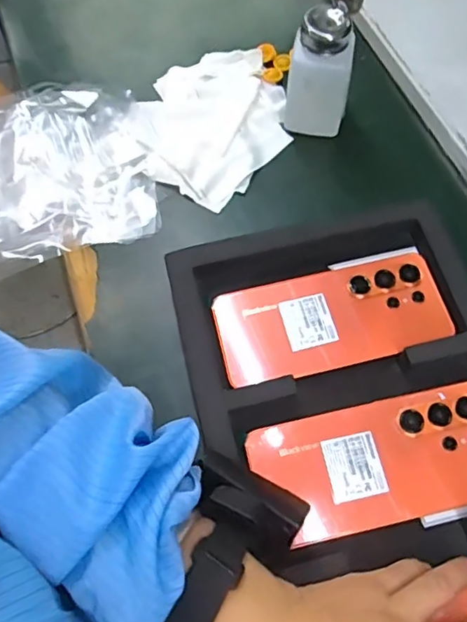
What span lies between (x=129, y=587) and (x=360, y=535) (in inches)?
6.17

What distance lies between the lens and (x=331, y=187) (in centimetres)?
46.8

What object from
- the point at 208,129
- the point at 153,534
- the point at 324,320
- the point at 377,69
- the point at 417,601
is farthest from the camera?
the point at 377,69

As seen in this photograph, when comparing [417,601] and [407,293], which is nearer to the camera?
[417,601]

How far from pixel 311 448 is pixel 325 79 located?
308mm

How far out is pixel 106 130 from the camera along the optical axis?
51.8cm

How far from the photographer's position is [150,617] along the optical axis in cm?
25.8

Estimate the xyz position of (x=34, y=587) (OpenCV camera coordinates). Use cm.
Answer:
(-8.7, 12.1, 24.8)

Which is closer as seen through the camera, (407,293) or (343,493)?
(343,493)

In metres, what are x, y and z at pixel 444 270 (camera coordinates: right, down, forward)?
(0.165, -0.032, 0.429)

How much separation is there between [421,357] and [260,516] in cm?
16.3

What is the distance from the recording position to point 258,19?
2.045 feet

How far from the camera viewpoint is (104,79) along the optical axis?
56.2 centimetres

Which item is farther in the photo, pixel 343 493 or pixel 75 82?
pixel 75 82

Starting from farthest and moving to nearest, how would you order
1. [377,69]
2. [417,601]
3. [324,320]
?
[377,69] > [324,320] > [417,601]

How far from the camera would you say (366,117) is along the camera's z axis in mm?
520

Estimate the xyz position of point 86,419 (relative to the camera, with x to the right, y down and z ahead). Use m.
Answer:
(-0.077, 0.057, 0.294)

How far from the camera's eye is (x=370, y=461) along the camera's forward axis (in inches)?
14.63

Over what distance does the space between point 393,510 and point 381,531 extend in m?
0.015

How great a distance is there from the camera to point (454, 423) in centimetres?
37.8

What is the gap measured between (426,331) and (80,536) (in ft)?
0.899

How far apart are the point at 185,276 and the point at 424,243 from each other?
0.637ft

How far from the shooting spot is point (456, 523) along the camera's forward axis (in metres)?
0.360
